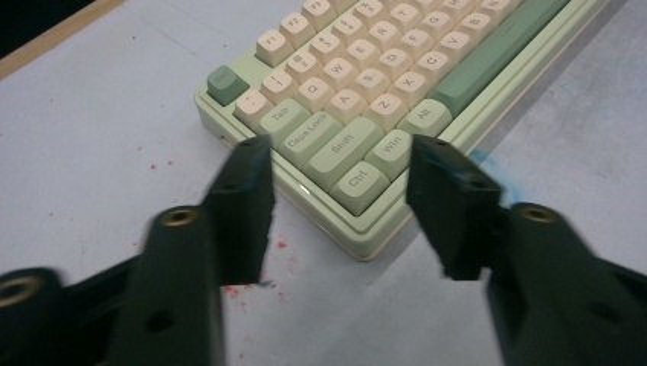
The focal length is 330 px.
depth reading for pixel x=527, y=95:
0.19 metres
pixel x=486, y=67 depth value:
0.17 metres
pixel x=330, y=118 → pixel x=486, y=67 length:
0.08 metres
distance pixel x=399, y=157 to pixel x=415, y=92:
0.04 metres
